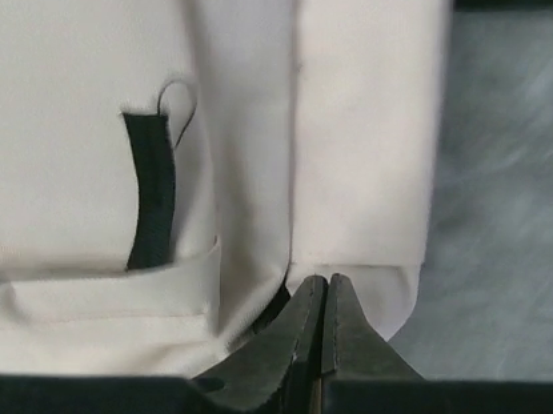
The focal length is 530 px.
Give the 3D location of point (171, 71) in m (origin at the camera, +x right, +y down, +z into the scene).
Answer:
(-0.030, -0.040, 0.161)

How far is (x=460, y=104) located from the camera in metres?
0.222

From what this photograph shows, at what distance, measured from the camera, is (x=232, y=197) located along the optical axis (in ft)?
0.621

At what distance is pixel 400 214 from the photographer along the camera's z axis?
0.191 metres

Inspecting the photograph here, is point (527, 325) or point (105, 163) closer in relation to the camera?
point (105, 163)

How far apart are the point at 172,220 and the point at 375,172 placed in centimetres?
7.6

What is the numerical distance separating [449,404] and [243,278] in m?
0.156

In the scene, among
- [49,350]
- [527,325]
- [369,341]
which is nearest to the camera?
[369,341]

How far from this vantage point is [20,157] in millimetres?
159

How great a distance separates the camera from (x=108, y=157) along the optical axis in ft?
0.522

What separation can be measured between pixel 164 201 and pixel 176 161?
13mm

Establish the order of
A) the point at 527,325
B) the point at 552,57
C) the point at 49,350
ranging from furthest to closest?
the point at 527,325, the point at 552,57, the point at 49,350

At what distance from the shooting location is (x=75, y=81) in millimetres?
154

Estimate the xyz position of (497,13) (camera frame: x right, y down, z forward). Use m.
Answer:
(0.091, -0.080, 0.207)

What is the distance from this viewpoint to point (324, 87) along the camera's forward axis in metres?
0.196

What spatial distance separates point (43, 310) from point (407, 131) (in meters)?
0.136

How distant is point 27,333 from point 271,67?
0.119 metres

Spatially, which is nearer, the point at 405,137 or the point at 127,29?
the point at 127,29

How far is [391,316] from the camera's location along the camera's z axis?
0.635ft

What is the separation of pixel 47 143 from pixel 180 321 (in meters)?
0.065

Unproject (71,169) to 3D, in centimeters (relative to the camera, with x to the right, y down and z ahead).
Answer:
(-5.8, -1.1, 16.0)

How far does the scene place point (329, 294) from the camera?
124 mm

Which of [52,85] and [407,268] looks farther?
[407,268]
